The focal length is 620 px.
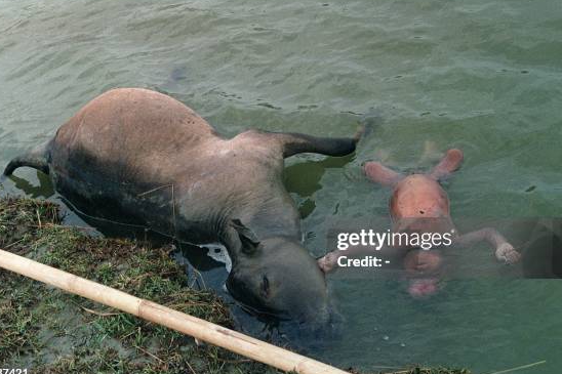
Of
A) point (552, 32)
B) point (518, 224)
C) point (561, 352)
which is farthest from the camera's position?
point (552, 32)

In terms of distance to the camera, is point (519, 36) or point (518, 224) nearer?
point (518, 224)

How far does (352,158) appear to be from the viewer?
6696 mm

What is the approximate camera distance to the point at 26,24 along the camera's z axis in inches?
455

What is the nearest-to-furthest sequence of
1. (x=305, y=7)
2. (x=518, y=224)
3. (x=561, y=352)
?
(x=561, y=352) < (x=518, y=224) < (x=305, y=7)

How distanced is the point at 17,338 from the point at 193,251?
1747 millimetres

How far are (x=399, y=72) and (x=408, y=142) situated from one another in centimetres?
149

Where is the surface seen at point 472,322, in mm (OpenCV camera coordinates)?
(1450, 1026, 4744)

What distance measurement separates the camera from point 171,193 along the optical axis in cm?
598

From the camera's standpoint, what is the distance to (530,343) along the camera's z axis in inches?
177

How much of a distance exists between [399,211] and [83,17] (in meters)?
8.02

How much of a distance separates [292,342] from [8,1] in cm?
1113

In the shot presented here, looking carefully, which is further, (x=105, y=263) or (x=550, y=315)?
(x=105, y=263)

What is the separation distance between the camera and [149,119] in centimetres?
641

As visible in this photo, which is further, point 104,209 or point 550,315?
point 104,209

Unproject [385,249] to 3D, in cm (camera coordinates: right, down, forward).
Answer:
(91, 54, 543)

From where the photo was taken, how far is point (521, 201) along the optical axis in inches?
224

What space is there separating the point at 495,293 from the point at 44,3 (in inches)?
420

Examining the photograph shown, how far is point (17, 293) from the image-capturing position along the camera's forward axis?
5399mm

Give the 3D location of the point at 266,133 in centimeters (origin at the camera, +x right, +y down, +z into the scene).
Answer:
(-16, -56, 647)

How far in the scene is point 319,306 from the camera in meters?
4.66

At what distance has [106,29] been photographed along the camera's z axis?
34.9 feet

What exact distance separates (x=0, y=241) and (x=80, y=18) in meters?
6.32
